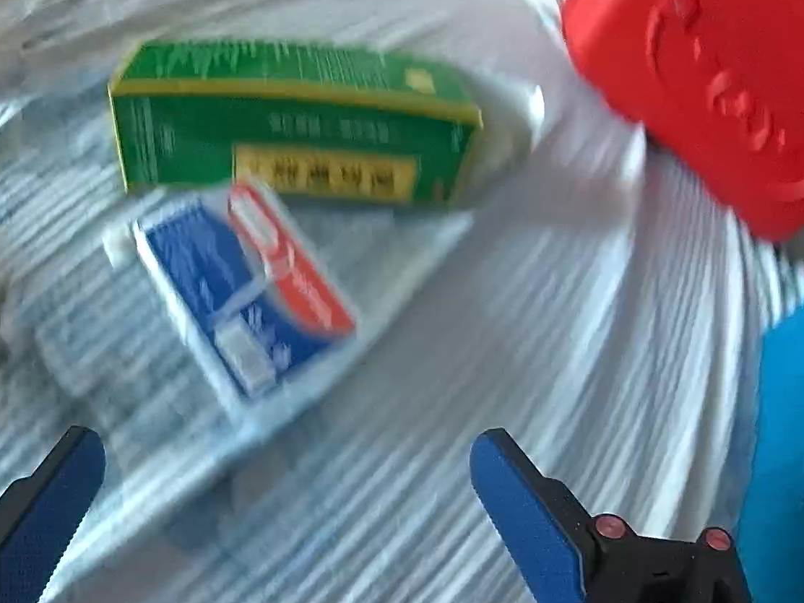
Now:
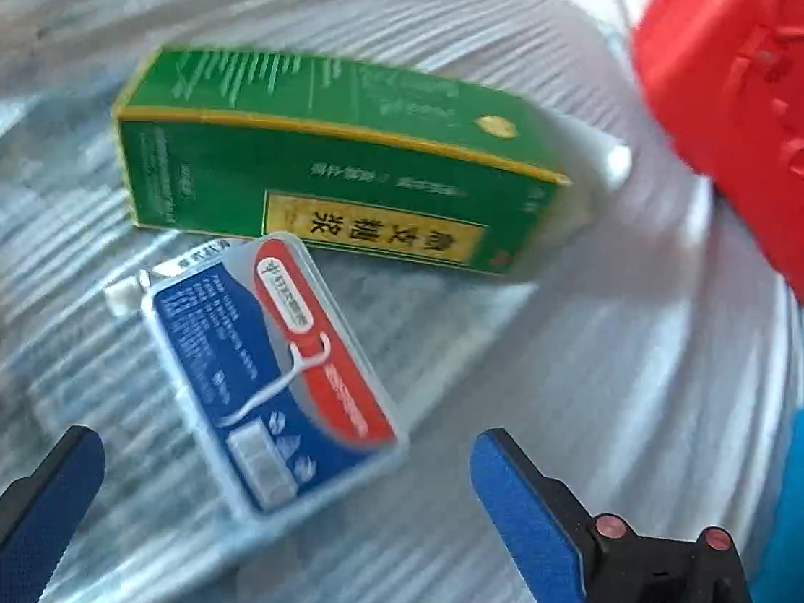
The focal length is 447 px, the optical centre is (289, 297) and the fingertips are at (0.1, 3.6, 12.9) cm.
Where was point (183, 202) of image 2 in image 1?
[166, 160]
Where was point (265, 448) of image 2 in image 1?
[248, 344]
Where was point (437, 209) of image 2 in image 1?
[375, 149]
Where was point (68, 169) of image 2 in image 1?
[62, 153]
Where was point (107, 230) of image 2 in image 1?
[101, 198]
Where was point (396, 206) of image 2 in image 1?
[341, 148]
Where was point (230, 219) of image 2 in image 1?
[205, 172]
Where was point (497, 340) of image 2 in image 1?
[445, 258]
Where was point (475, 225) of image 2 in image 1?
[409, 160]
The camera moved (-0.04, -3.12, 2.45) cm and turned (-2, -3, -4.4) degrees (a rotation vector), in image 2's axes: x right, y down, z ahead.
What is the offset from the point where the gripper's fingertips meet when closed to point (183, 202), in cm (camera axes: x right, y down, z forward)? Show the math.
Match in image 1: (166, 160)
Lens distortion: too large to triangulate
Estimated depth ≈ 14.8 cm
Right of the camera ≈ -3.7 cm
Down from the camera ≈ -3.3 cm
Offset = (right, down, depth) - fingertips = (-3.7, -3.3, 14.8) - (0.1, 3.6, 12.9) = (-3.8, -6.9, 1.9) cm
Would closing now pinch that exact spot? no
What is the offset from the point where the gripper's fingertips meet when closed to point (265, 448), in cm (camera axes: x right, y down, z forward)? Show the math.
Match in image 1: (248, 344)
Lens distortion: small
Corrected for the turn = (248, 344) rotated by (2, 3, 4.4) degrees = (269, 326)
Shift in y = 326 - 448 = -122 px
Pixels from centre = 326 - 297 = 29 px
Depth = (focal length · move down - pixels from centre · move ahead) / shift = (447 · (-3.12) - 29 · 2.45) / (-122) = (-1394.64 - 71.05) / (-122) = -1465.69 / (-122) = 12.0 cm
Right of the camera ≈ -0.7 cm
Down from the camera ≈ 4.2 cm
Offset = (right, down, depth) - fingertips = (-0.7, 4.2, 12.0) - (0.1, 3.6, 12.9) = (-0.8, 0.6, -0.9) cm
Would closing now pinch that exact spot? yes
